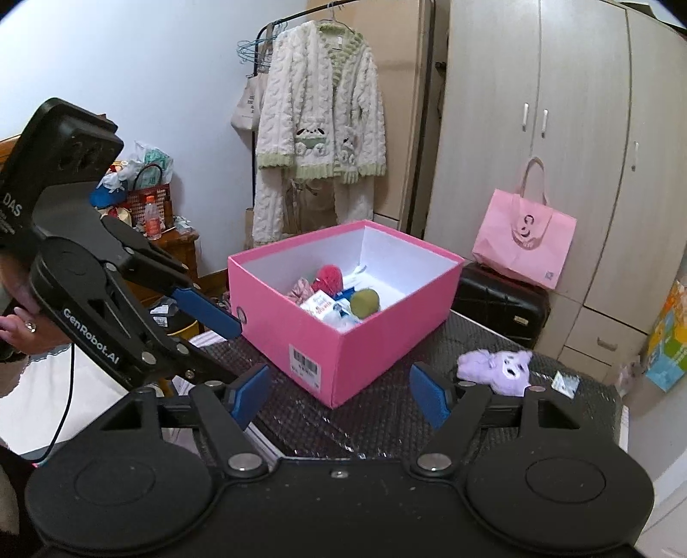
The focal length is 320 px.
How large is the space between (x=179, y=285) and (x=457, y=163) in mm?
1130

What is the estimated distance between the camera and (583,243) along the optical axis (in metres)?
0.873

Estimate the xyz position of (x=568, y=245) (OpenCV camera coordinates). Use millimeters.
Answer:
(735, -169, 824)

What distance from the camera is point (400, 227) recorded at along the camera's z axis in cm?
144.0

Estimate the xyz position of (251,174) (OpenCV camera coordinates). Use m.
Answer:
(-0.481, -0.688, 1.640)

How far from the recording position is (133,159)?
3.573ft

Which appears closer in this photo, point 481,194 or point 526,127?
point 526,127

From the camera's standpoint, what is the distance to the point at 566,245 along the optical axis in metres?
0.829

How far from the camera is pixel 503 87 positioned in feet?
2.737

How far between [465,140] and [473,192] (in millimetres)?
200

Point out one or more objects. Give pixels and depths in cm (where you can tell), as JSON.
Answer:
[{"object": "wooden side cabinet", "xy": [176, 249]}, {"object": "white knitted cardigan", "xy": [318, 125], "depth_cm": 103.7}, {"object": "pink tote bag", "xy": [526, 241], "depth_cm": 90.8}, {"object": "beige wardrobe", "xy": [558, 129], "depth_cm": 78.2}, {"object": "pale blue-white wall", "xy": [129, 65], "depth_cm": 88.4}, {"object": "black suitcase", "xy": [500, 305], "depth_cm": 93.6}]

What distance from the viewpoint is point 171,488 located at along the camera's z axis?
1.76 inches

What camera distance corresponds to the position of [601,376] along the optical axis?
0.957m

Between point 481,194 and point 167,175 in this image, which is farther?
point 167,175

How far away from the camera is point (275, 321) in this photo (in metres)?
0.352

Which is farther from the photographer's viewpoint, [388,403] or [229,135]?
[229,135]

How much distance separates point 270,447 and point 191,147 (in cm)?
150.5

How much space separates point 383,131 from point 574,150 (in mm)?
762
